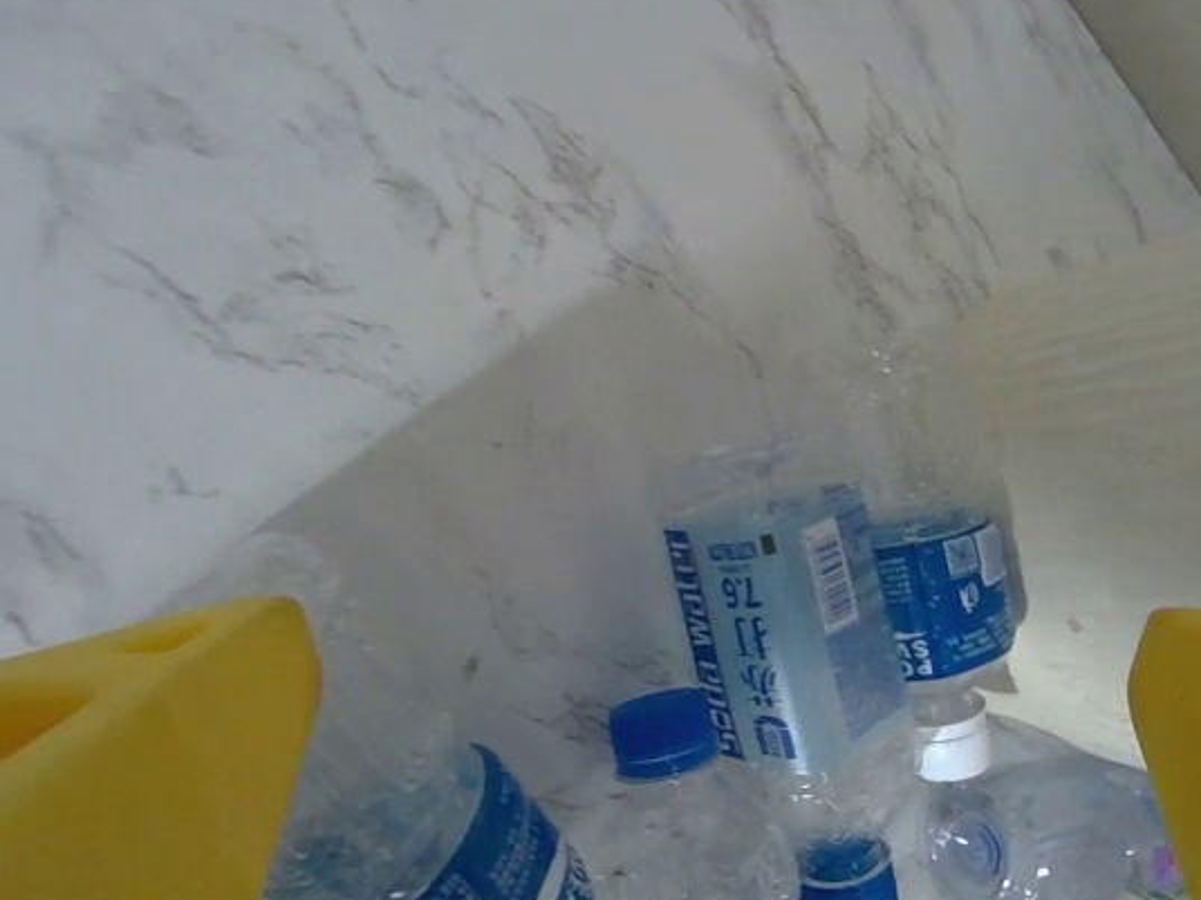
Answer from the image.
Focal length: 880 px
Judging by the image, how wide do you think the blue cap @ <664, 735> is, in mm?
29
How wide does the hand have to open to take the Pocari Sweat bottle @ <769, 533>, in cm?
6.2
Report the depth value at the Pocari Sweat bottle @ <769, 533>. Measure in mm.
257
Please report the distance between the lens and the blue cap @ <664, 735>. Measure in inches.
9.8
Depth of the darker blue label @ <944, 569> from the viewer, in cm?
29.4
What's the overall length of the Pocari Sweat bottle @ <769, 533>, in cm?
13.4
